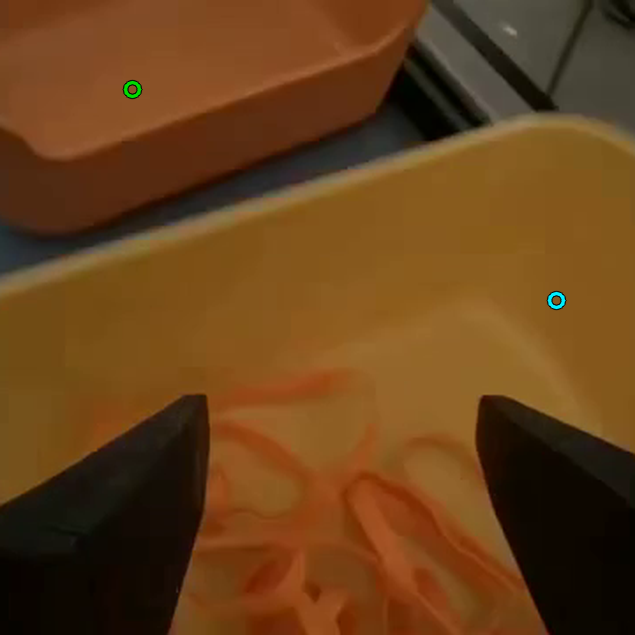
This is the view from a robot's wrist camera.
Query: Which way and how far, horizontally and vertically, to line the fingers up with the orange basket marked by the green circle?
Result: 8.4 cm left; 6.3 cm up
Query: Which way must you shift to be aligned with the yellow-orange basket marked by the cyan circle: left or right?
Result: right
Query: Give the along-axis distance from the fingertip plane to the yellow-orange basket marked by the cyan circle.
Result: around 9.1 cm
